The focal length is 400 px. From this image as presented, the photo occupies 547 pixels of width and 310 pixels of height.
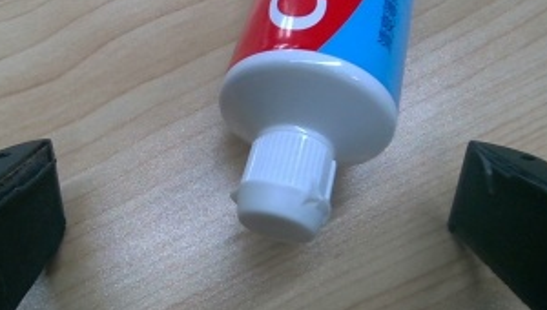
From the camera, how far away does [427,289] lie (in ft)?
0.318

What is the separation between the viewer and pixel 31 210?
69 millimetres

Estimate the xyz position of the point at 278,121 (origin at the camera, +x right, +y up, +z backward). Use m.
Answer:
(0.001, 0.007, -0.078)

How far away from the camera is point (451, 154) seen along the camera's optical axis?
0.112m

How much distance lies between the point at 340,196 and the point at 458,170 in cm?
3.3

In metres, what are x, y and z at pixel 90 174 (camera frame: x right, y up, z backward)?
(-0.047, -0.005, -0.097)

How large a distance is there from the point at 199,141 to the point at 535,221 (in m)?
0.073

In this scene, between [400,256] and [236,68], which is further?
[400,256]

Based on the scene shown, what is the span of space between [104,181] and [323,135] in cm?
5.7

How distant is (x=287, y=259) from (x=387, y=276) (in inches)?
0.95

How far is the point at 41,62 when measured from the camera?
0.355 feet

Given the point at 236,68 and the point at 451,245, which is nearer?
the point at 236,68

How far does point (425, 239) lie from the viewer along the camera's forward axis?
0.102 m

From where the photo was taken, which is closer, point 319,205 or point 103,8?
point 319,205

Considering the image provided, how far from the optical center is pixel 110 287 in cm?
8.8

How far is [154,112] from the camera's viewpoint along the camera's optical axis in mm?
106

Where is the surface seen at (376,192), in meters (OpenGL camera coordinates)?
(0.026, -0.010, -0.105)

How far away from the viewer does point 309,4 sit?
80mm

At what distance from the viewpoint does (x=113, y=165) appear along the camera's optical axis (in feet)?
0.325

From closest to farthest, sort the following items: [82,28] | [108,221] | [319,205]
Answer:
[319,205] < [108,221] < [82,28]

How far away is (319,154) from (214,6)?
0.235 ft

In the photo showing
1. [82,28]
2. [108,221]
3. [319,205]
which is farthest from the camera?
[82,28]

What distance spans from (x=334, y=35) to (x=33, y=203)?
65mm
